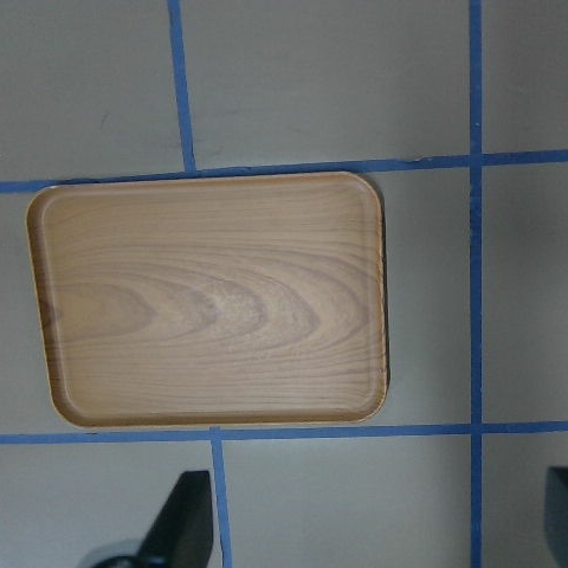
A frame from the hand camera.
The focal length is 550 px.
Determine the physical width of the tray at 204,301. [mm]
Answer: roughly 312 mm
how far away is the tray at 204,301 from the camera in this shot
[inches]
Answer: roughly 19.4 in
